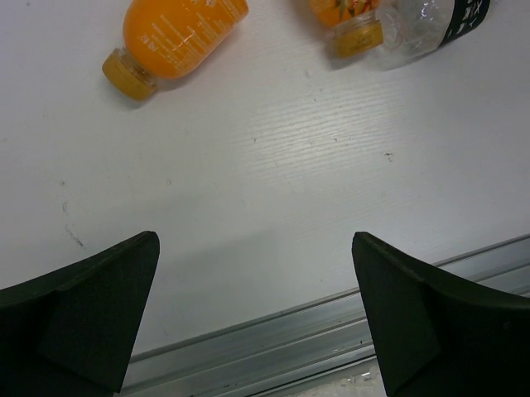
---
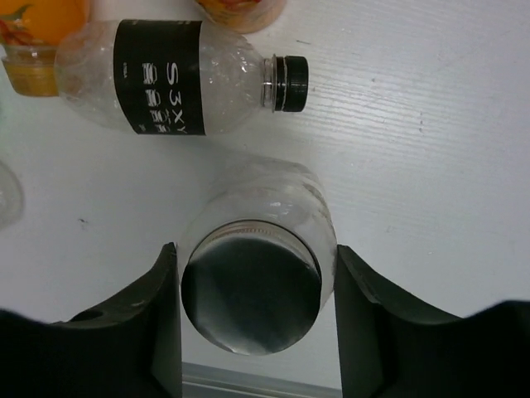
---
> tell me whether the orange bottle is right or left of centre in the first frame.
Left.
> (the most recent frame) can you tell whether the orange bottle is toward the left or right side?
Left.
